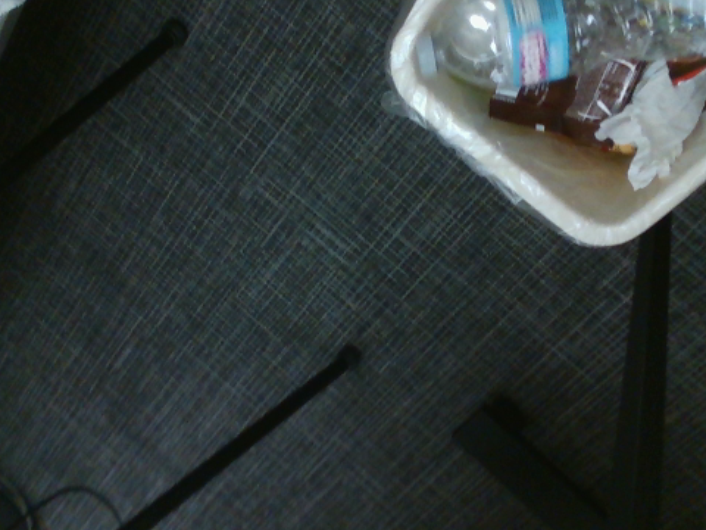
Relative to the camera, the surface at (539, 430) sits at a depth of 110.7 centimeters.
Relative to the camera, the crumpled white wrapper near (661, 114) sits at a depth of 61.9 centimeters.
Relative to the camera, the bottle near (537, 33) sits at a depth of 59.3 centimeters.
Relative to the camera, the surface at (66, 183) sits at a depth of 118.8 centimeters.
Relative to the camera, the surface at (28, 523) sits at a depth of 150.5 centimeters.
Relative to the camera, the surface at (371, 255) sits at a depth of 108.3 centimeters.
